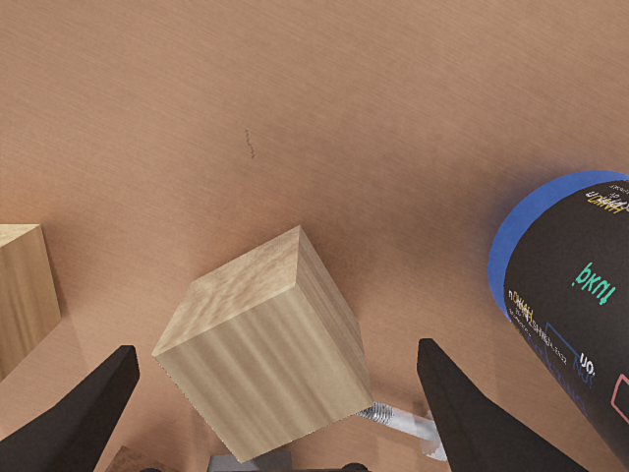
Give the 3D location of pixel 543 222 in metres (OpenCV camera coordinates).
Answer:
(0.072, -0.004, 0.140)

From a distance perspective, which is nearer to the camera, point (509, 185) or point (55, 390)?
point (509, 185)

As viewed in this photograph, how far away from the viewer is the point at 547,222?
13.8 cm

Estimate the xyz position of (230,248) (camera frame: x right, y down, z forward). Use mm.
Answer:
(-31, 5, 163)

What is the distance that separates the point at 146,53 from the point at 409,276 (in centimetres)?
11.8

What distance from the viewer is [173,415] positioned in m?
0.19

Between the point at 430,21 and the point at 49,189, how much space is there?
0.456ft

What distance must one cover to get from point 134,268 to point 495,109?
0.459 ft

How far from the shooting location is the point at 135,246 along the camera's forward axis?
0.16 metres

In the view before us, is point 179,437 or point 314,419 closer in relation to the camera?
point 314,419

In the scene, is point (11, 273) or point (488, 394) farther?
point (488, 394)

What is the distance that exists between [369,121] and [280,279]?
2.45 inches

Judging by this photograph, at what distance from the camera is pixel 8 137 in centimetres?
14.8

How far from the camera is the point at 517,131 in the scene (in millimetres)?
148

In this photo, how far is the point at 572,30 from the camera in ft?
0.45

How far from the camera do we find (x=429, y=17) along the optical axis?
0.446 feet

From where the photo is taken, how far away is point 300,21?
0.14 metres
